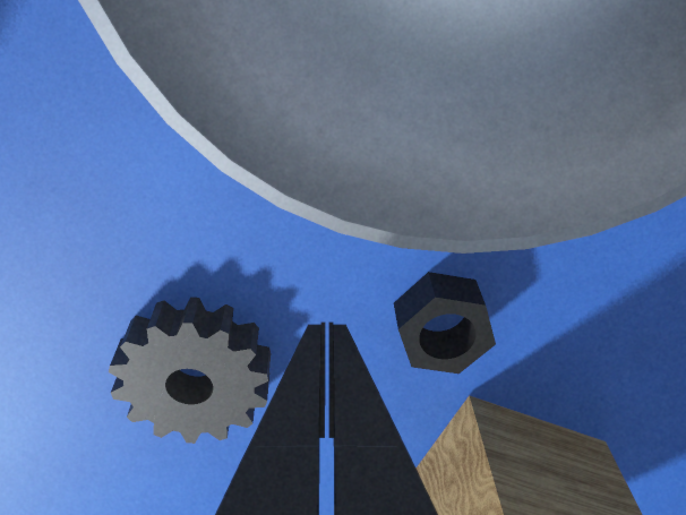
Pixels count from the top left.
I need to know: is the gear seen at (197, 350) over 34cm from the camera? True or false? False
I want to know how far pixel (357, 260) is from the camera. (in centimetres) 19.2cm
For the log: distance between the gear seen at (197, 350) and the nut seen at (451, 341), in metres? 0.076m
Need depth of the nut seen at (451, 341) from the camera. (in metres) 0.201m
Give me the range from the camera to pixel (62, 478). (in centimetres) 23.4cm
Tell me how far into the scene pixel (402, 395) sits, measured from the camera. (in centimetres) 21.9cm
